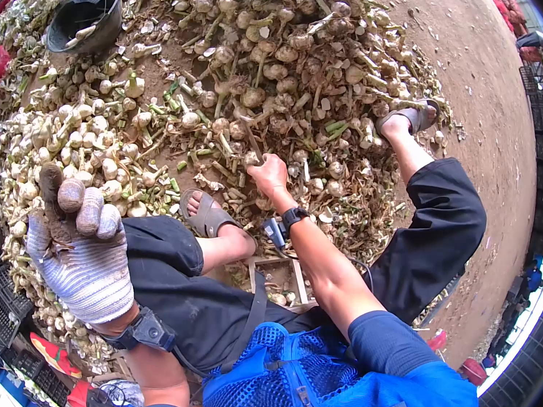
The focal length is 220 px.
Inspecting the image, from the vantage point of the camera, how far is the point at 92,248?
5.91 inches

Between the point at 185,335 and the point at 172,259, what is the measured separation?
113mm

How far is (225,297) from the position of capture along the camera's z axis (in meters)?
0.339

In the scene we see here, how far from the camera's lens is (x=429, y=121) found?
582 millimetres

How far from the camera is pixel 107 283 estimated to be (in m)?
0.149

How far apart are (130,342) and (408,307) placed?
0.418 metres

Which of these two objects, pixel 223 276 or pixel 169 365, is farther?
pixel 223 276

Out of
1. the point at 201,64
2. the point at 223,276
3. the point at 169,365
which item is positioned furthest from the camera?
the point at 223,276

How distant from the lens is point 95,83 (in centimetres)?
46.8

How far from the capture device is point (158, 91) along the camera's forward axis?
0.556 meters

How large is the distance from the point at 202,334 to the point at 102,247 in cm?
20.8

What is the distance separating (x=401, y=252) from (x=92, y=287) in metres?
0.439

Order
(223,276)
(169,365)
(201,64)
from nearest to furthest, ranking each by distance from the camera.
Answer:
(169,365) → (201,64) → (223,276)

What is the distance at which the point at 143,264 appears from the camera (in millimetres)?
234

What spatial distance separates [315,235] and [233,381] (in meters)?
0.286

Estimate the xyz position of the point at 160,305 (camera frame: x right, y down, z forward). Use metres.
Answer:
(-0.139, 0.132, 0.237)

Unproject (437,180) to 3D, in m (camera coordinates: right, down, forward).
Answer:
(0.343, -0.044, 0.361)

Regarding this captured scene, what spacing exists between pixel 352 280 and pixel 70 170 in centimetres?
71.4

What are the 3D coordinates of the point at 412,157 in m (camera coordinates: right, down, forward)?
(0.352, -0.110, 0.461)

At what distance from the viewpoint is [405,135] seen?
0.554m

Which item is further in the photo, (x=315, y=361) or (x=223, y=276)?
(x=223, y=276)

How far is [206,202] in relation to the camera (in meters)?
0.606
